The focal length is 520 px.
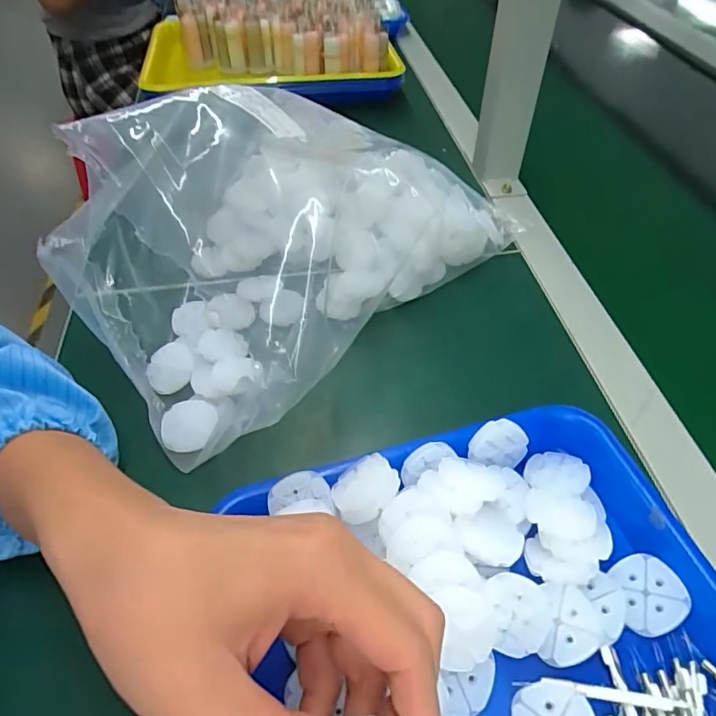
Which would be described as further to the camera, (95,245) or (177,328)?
(177,328)

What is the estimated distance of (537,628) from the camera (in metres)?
0.245

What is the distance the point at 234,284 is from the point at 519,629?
0.329 m

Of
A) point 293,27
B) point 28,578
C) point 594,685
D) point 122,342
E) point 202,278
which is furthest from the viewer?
point 293,27

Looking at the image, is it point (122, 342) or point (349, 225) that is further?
point (349, 225)

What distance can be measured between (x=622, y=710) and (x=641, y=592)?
5.5cm

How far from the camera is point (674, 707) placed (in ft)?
0.741

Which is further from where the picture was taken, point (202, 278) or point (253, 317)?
point (202, 278)

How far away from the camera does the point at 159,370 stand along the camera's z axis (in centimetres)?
36.7

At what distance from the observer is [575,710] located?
0.752 ft

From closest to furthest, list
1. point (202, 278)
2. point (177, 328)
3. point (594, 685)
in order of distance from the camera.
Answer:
1. point (594, 685)
2. point (177, 328)
3. point (202, 278)

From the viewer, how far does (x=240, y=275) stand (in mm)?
446

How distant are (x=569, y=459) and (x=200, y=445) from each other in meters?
0.228

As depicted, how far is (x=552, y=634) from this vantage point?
0.804ft

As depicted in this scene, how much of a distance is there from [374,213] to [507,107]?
0.147m

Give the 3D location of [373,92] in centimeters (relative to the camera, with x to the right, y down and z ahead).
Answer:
(2.0, -34.2, 66.6)

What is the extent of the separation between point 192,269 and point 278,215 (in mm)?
90

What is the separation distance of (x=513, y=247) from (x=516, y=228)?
0.065 feet

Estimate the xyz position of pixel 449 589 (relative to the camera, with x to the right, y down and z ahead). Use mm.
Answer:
(41, 104, 231)

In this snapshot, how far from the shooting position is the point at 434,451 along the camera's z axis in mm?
295

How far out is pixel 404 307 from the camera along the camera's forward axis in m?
0.422

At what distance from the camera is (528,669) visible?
24.2cm

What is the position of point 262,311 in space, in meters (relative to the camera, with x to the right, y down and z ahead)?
(-0.076, -0.037, 0.411)
